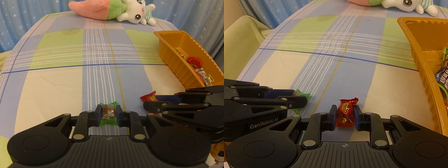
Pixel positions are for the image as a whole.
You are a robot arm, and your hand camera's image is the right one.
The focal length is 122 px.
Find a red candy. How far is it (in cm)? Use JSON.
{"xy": [346, 113], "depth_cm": 13.2}
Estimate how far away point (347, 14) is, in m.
0.349
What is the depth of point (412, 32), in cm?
18.1
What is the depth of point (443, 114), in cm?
8.3
